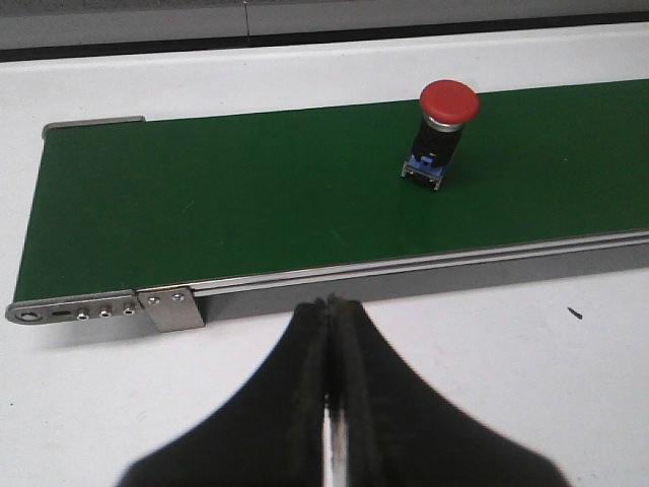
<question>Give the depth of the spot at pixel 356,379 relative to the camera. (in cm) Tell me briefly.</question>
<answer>Maybe 8.3 centimetres.</answer>
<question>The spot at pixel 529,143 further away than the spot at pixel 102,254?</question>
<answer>Yes.</answer>
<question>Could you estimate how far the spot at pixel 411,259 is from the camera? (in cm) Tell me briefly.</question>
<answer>I'd estimate 34.3 centimetres.</answer>
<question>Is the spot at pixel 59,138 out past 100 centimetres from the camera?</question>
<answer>No.</answer>
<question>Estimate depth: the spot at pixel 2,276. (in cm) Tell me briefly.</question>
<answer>39.5 centimetres or so.</answer>
